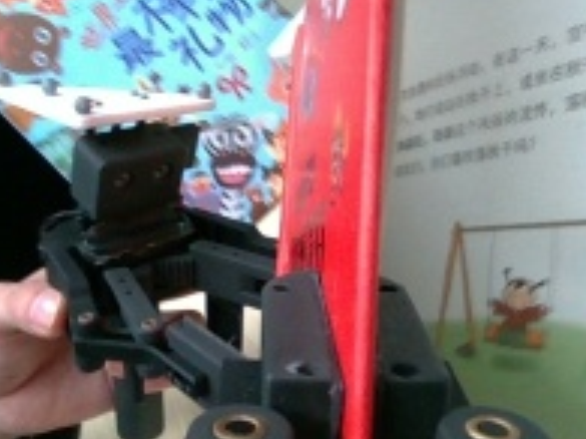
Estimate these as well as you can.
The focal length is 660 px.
Estimate how far from the lens point (184, 257) is. A rough figure will do.

It's roughly 27 centimetres from the lens.

Along the viewing direction, how far away is point (277, 94)? A rough figure will do.

The camera is 48 centimetres from point (277, 94).

How far into the scene is point (211, 338), counting from the camera? A rough figure will do.

Maybe 20 centimetres.

What distance is point (118, 202) from the camera at? A rough figure will do.

I'd say 26 centimetres.

Can you tell how far point (229, 109) is from the camera? A rough figure will do.

48 centimetres from the camera.

